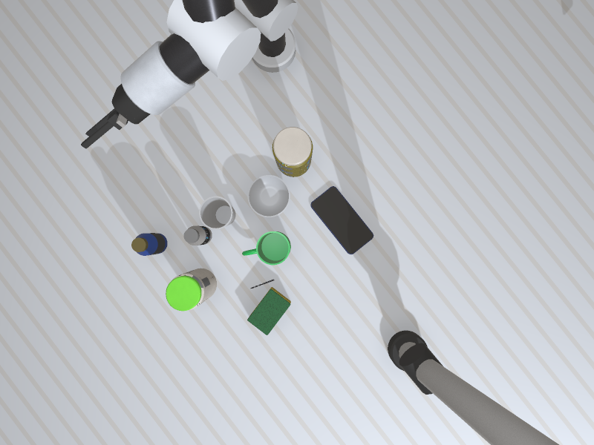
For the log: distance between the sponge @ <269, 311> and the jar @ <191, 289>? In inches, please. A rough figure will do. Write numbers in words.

eight inches

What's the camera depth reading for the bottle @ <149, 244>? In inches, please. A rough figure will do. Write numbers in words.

thirty-two inches

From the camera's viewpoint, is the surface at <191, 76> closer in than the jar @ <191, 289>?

yes

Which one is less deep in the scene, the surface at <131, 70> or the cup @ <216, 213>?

the surface at <131, 70>

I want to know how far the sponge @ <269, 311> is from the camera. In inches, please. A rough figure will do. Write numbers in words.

thirty-four inches

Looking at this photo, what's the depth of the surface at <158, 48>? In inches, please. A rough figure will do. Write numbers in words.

twenty inches

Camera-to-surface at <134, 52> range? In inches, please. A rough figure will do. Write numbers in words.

thirty-six inches

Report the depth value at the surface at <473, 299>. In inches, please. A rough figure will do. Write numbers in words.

thirty-five inches

